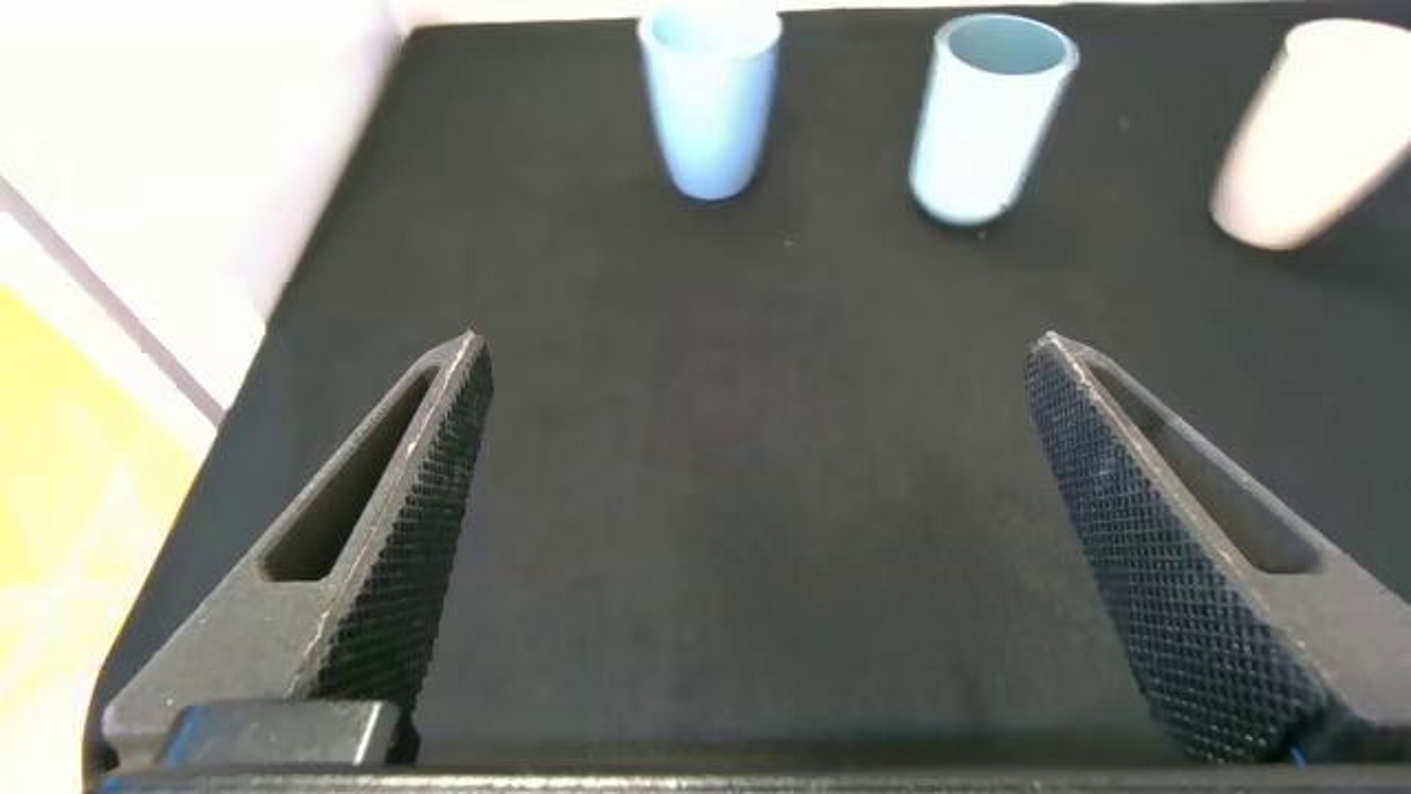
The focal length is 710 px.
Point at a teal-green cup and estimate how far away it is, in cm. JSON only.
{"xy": [993, 117], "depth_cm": 37.6}
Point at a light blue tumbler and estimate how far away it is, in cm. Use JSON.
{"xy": [708, 100], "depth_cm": 39.8}
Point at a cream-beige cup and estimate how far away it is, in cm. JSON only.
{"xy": [1310, 133], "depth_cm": 36.3}
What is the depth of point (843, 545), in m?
0.31
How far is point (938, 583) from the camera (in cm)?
29.7
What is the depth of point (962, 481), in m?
0.33
